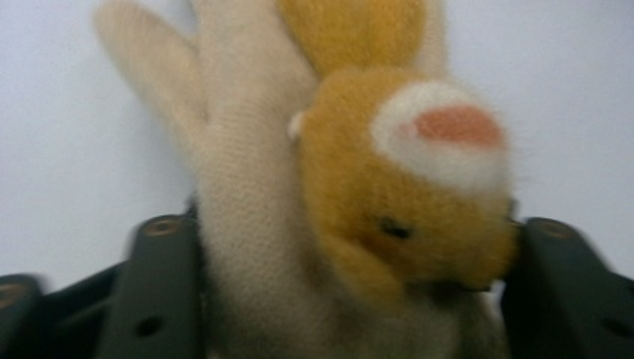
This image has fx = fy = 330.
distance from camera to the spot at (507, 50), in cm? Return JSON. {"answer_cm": 12.6}
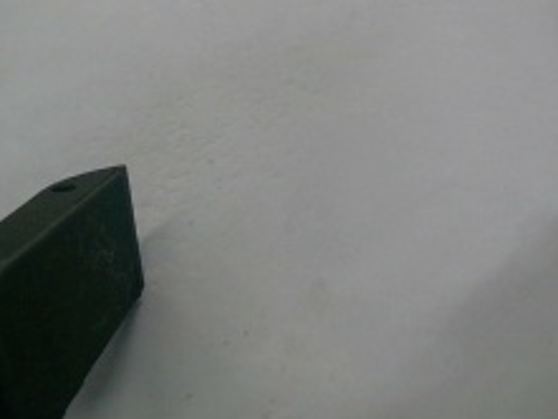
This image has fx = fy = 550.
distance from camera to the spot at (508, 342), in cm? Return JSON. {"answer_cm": 9.1}
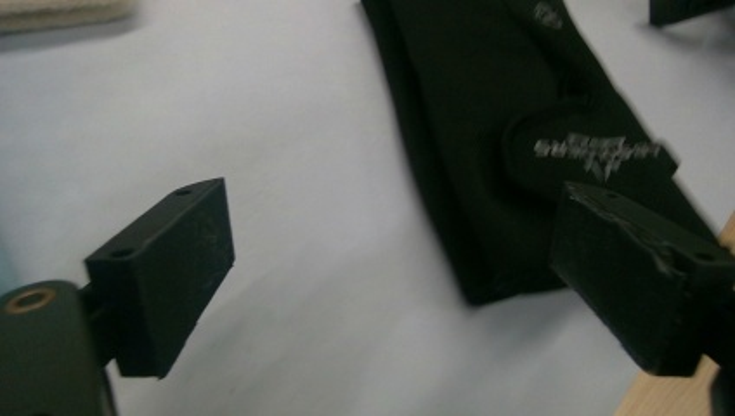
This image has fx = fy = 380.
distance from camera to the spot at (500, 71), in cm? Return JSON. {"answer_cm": 17.1}
